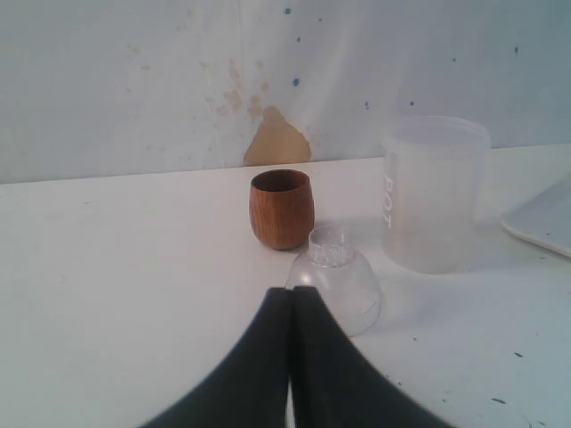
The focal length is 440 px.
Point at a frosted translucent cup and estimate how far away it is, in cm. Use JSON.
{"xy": [434, 153], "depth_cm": 39.4}
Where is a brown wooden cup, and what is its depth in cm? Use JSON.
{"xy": [282, 214], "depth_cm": 47.4}
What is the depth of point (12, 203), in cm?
67.0
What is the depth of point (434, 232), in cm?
43.8
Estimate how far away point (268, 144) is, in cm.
75.1
